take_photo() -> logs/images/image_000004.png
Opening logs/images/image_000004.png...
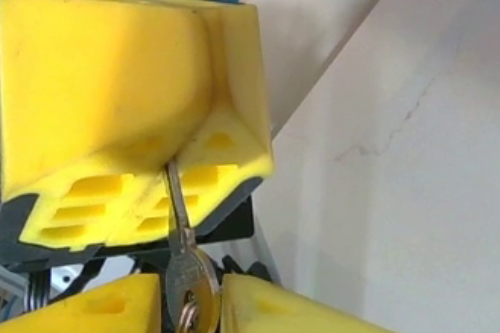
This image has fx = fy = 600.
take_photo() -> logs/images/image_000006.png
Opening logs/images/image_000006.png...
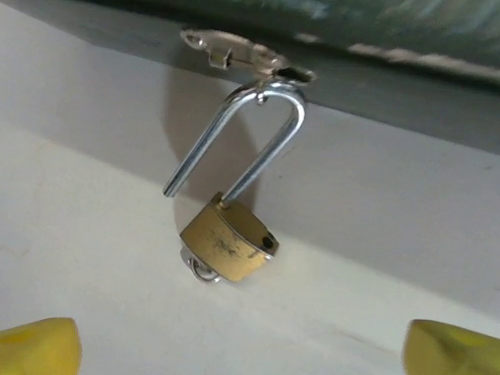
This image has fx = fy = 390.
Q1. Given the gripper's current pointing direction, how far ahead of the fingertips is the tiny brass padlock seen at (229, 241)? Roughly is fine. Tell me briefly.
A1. About 0.05 m along the axis.

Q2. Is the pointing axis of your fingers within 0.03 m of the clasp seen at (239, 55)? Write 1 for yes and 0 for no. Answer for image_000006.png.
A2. 0

